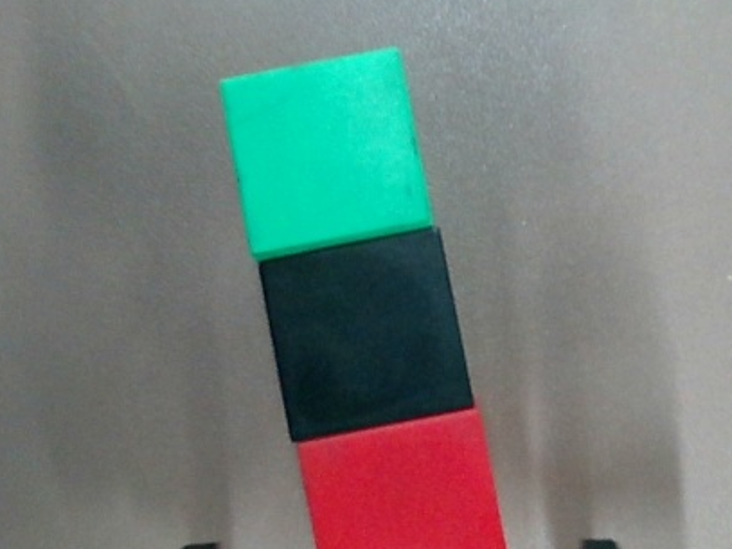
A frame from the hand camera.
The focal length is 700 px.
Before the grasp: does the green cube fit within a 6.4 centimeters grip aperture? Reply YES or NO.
YES
